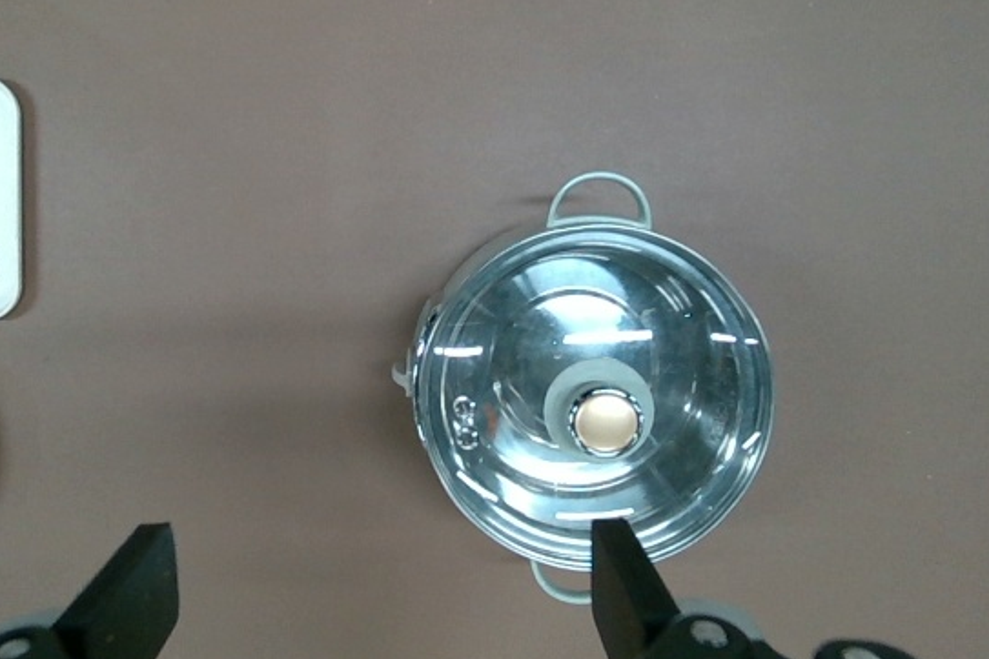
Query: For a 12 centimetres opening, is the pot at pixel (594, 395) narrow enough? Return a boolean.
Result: false
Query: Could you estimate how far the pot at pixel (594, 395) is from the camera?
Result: Around 43.9 centimetres.
